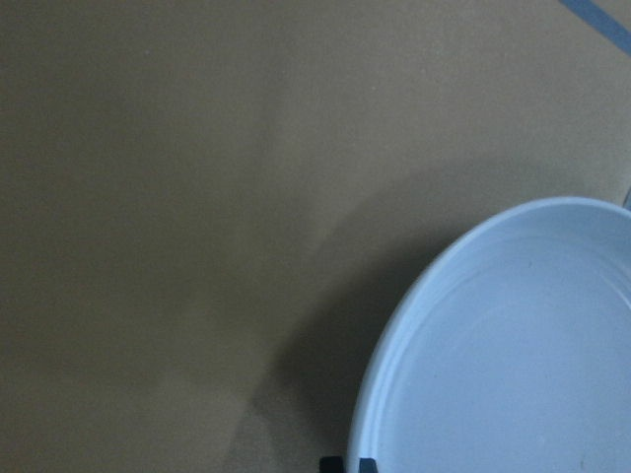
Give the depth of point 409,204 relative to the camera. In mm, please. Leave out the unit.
185

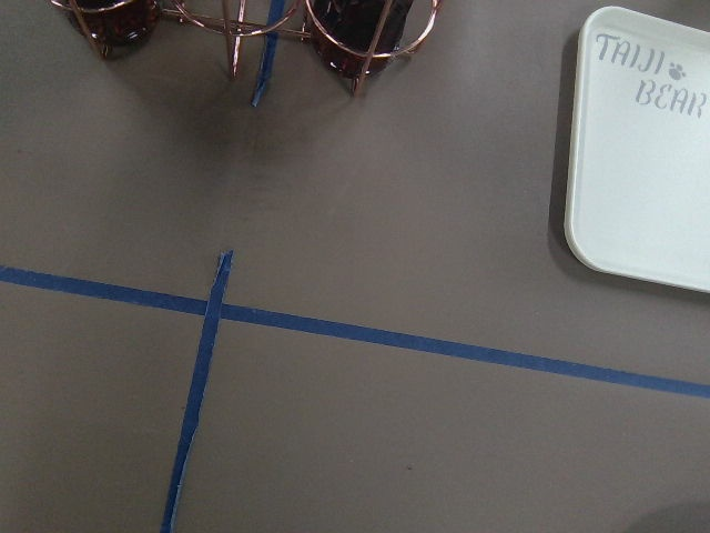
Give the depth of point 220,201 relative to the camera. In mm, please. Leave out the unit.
352

